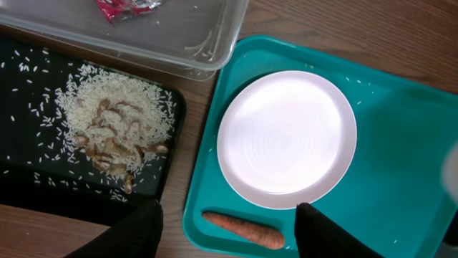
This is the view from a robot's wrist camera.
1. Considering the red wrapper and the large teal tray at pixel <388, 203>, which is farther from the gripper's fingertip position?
the large teal tray
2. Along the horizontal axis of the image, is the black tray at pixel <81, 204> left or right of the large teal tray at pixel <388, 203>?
left
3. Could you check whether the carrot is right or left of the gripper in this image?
right
